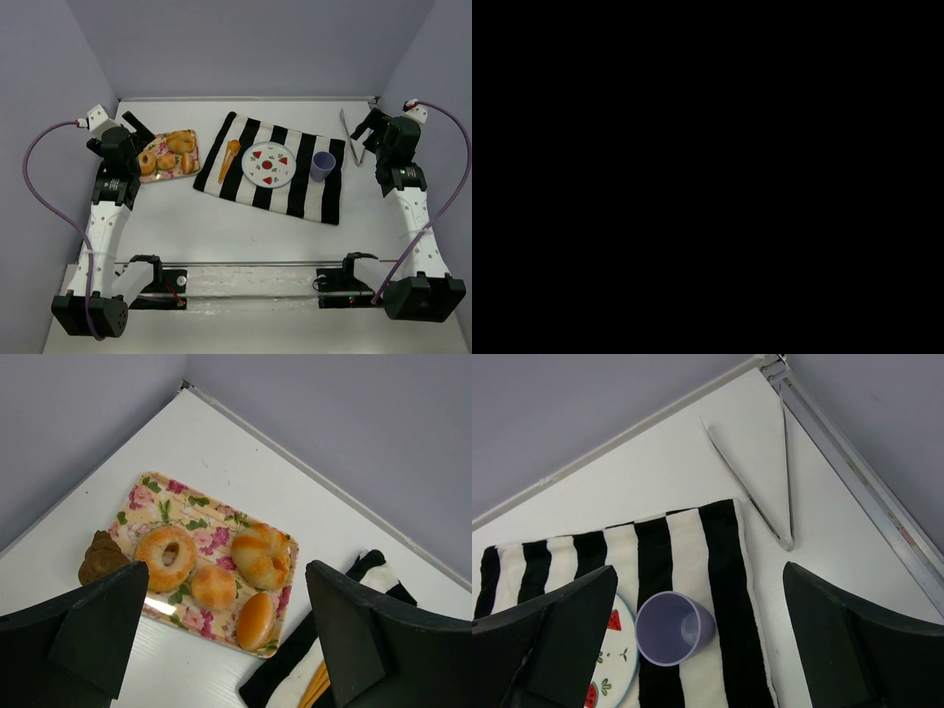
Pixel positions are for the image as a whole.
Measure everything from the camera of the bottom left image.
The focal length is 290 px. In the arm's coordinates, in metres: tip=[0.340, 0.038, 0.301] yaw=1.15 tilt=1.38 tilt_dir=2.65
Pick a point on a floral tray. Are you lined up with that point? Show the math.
Floral tray: at (159, 497)
Spot straight below the gripper: (157, 637)
Offset right in the image ~ -0.025 m
Offset up in the image ~ 0.211 m
Image right, in the arm's axes = (cos(yaw), sin(yaw)) = (cos(1.15), sin(1.15)) = (0.408, 0.913)
Image up, in the arm's axes = (-sin(yaw), cos(yaw)) = (-0.913, 0.408)
Move = offset right * image right + offset up * image up = -0.025 * (0.408, 0.913) + 0.211 * (-0.913, 0.408) = (-0.203, 0.063) m
New position = tip + move = (0.340, 0.038) + (-0.203, 0.063) = (0.137, 0.101) m
Distance to move = sqrt((-0.203)**2 + 0.063**2) = 0.213 m
Lined up (within 0.02 m)? 0.213 >= 0.02, so no
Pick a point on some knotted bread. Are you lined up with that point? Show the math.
Knotted bread: at (261, 555)
Spot straight below the gripper: (157, 637)
Offset right in the image ~ 0.134 m
Offset up in the image ~ 0.118 m
Image right, in the arm's axes = (cos(yaw), sin(yaw)) = (cos(1.15), sin(1.15)) = (0.408, 0.913)
Image up, in the arm's axes = (-sin(yaw), cos(yaw)) = (-0.913, 0.408)
Move = offset right * image right + offset up * image up = 0.134 * (0.408, 0.913) + 0.118 * (-0.913, 0.408) = (-0.053, 0.170) m
New position = tip + move = (0.340, 0.038) + (-0.053, 0.170) = (0.287, 0.208) m
Distance to move = sqrt((-0.053)**2 + 0.170**2) = 0.178 m
Lined up (within 0.02 m)? 0.178 >= 0.02, so no
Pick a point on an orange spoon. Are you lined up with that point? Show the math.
Orange spoon: at (317, 687)
Spot straight below the gripper: (157, 637)
Offset right in the image ~ 0.242 m
Offset up in the image ~ -0.061 m
Image right, in the arm's axes = (cos(yaw), sin(yaw)) = (cos(1.15), sin(1.15)) = (0.408, 0.913)
Image up, in the arm's axes = (-sin(yaw), cos(yaw)) = (-0.913, 0.408)
Move = offset right * image right + offset up * image up = 0.242 * (0.408, 0.913) + (-0.061) * (-0.913, 0.408) = (0.154, 0.196) m
New position = tip + move = (0.340, 0.038) + (0.154, 0.196) = (0.494, 0.234) m
Distance to move = sqrt(0.154**2 + 0.196**2) = 0.249 m
Lined up (within 0.02 m)? 0.249 >= 0.02, so no
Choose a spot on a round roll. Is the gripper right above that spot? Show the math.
Round roll: at (215, 585)
Spot straight below the gripper: (157, 637)
Offset right in the image ~ 0.066 m
Offset up in the image ~ 0.067 m
Image right, in the arm's axes = (cos(yaw), sin(yaw)) = (cos(1.15), sin(1.15)) = (0.408, 0.913)
Image up, in the arm's axes = (-sin(yaw), cos(yaw)) = (-0.913, 0.408)
Move = offset right * image right + offset up * image up = 0.066 * (0.408, 0.913) + 0.067 * (-0.913, 0.408) = (-0.034, 0.088) m
New position = tip + move = (0.340, 0.038) + (-0.034, 0.088) = (0.306, 0.126) m
Distance to move = sqrt((-0.034)**2 + 0.088**2) = 0.094 m
Lined up (within 0.02 m)? 0.094 >= 0.02, so no
